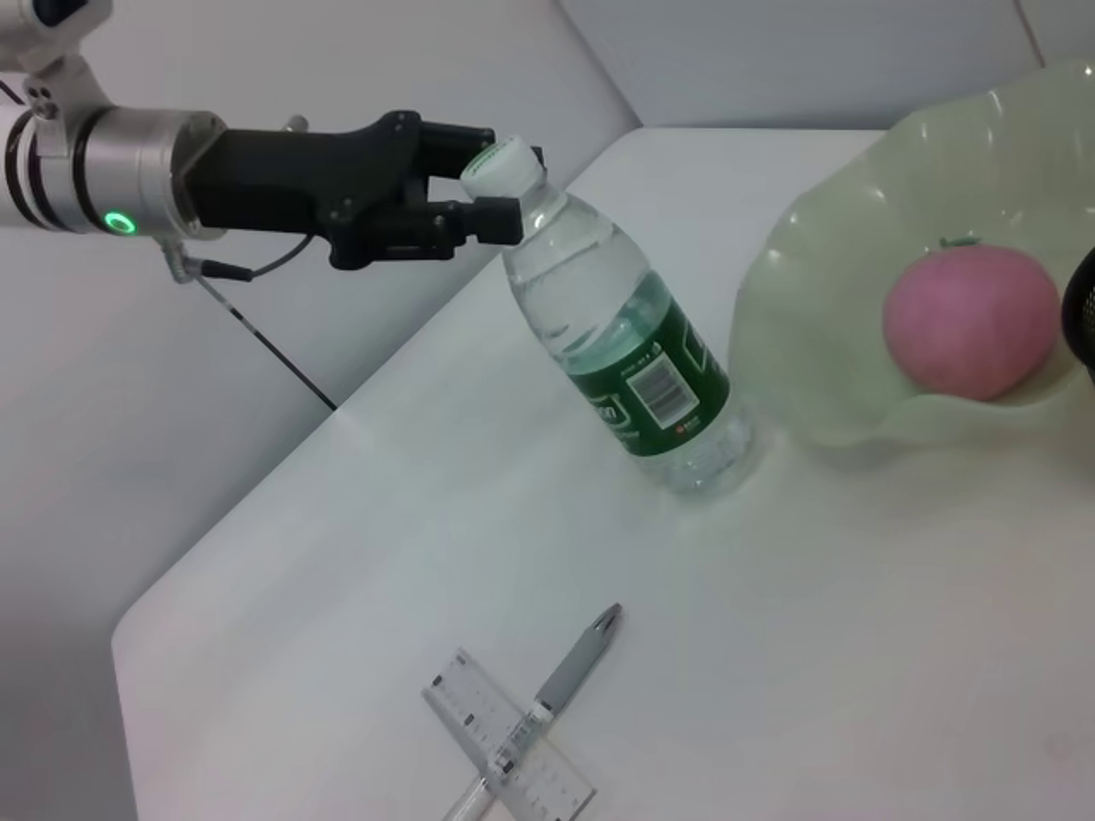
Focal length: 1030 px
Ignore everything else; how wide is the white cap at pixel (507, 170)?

Around 30mm

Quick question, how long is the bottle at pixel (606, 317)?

Around 174mm

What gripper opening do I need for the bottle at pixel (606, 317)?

Around 56mm

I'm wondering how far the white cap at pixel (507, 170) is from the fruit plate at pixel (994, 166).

Around 238mm

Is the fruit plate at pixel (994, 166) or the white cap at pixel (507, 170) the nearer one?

The white cap

